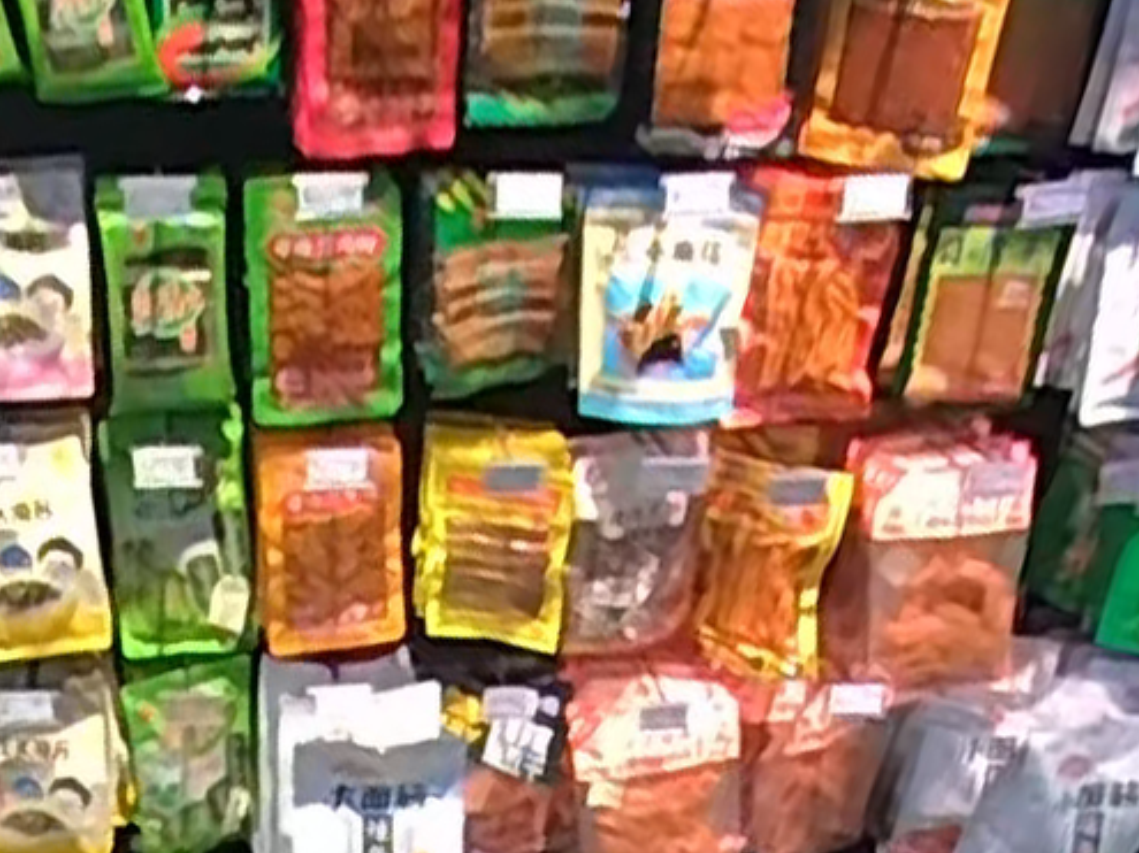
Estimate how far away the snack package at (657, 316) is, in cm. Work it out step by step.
Edge pixels: (668, 174), (668, 427)
Physical size: about 28.8 cm
Size in pixels = 427 - 174 = 253 px
Focal length: about 1660 px
Depth = focal length * physical size / size in pixels = 1660 * 28.8 / 253 = 189.0 cm
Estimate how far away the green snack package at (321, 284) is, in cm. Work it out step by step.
Edge pixels: (318, 171), (323, 426)
Physical size: about 28.6 cm
Size in pixels = sqrt((323 - 318)^2 + (426 - 171)^2) = 255 px
Depth = focal length * physical size / size in pixels = 1660 * 28.6 / 255 = 186.2 cm
